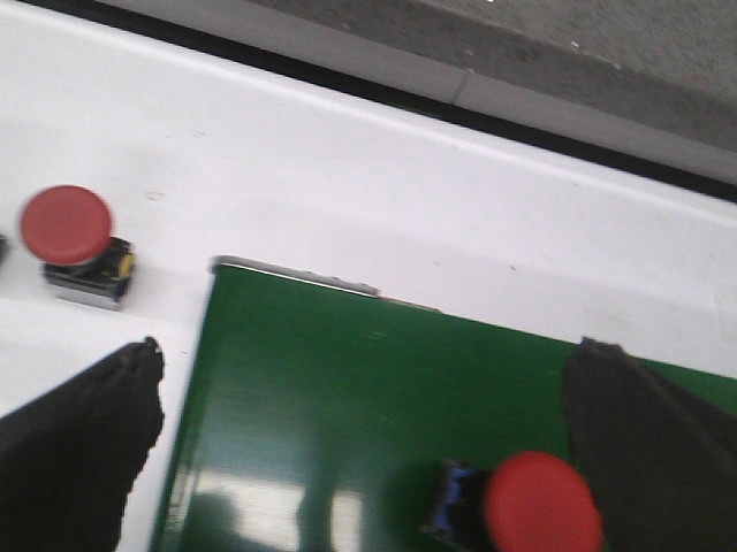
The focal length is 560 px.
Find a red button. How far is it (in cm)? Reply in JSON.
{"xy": [65, 221], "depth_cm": 25.0}
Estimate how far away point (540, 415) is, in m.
0.271
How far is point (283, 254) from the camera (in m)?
0.344
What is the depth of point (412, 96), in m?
0.421
